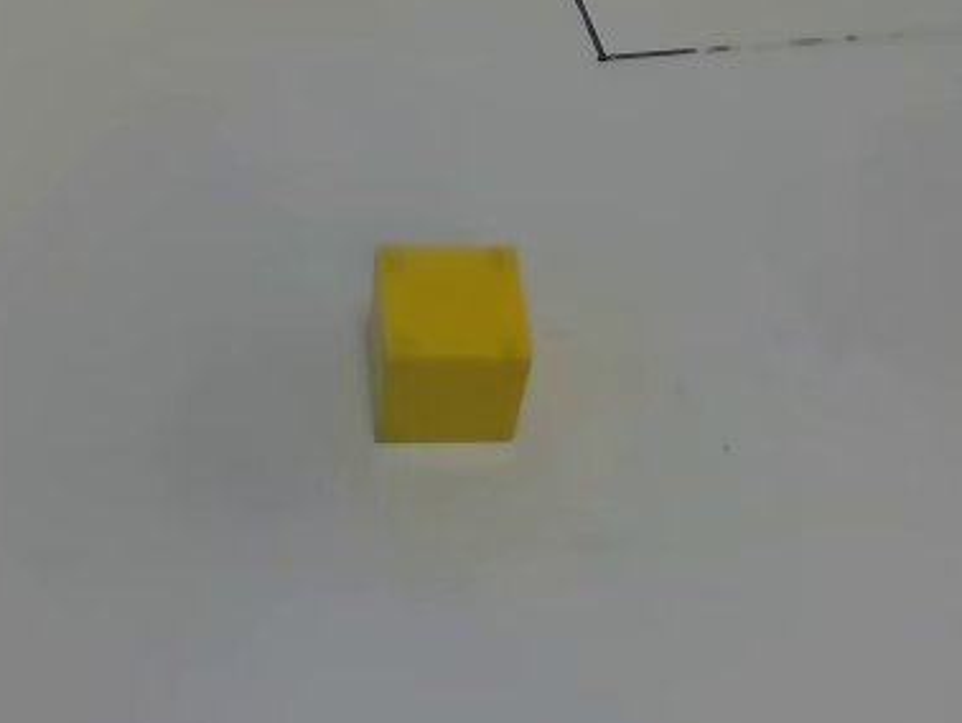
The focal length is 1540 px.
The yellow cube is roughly 42 millimeters across.
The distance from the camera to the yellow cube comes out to 412 millimeters.
